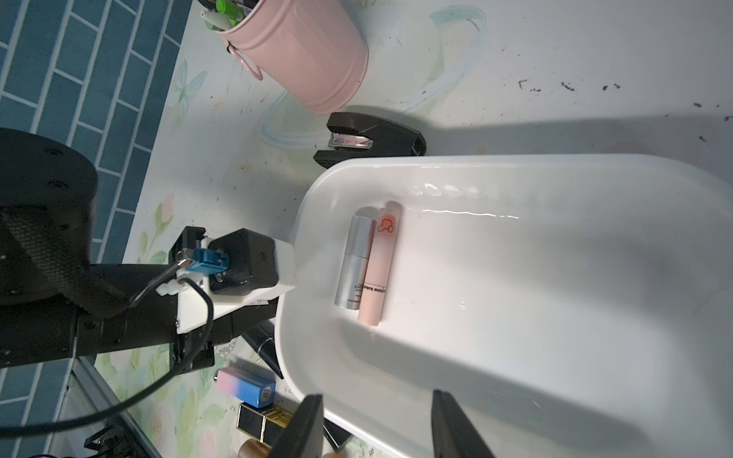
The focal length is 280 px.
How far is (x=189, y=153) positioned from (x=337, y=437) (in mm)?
448

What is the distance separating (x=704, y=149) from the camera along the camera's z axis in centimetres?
16.7

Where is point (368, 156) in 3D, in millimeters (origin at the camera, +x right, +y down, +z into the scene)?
(2, -58, 252)

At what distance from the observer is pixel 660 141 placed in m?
0.18

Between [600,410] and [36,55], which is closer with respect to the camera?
[600,410]

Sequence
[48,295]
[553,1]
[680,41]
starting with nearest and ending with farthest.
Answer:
[48,295] → [680,41] → [553,1]

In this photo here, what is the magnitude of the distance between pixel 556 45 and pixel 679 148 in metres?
0.11

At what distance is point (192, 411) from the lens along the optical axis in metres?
0.35

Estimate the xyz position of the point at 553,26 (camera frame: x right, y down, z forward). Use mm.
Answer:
(143, -145, 225)

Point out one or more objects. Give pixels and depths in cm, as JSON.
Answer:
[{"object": "silver lipstick", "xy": [356, 261], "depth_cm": 24.6}, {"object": "pink lipstick", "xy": [379, 270], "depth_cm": 23.7}, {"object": "black lipstick", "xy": [263, 337], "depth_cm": 29.2}, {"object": "black stapler", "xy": [373, 138], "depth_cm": 25.5}, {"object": "storage box", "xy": [531, 164], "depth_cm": 16.1}]

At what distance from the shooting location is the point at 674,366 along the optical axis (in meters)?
0.15

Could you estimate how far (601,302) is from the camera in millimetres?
175

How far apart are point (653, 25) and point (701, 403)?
0.22 m

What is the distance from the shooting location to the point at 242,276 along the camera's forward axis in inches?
6.04

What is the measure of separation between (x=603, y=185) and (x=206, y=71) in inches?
22.15

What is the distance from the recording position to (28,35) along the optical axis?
0.45 meters

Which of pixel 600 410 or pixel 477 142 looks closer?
pixel 600 410

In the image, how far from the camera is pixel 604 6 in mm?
210
